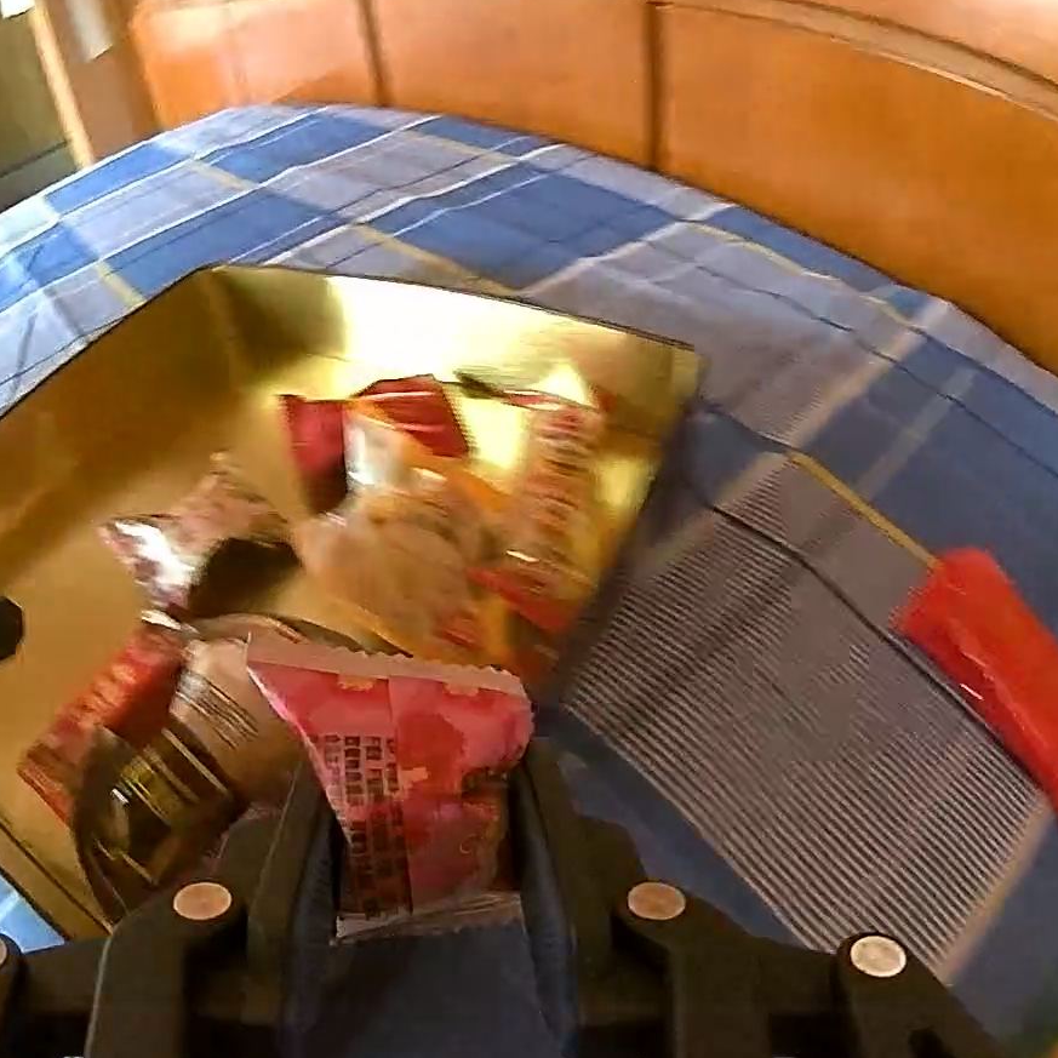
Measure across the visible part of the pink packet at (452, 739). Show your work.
True size ~ 3.3 cm
Edge pixels: (320, 787), (531, 711)
Apparent size = sqrt((531 - 320)**2 + (787 - 711)**2) = 224 px
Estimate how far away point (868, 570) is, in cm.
25.2
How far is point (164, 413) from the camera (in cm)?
37.9
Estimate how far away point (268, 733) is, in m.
0.209
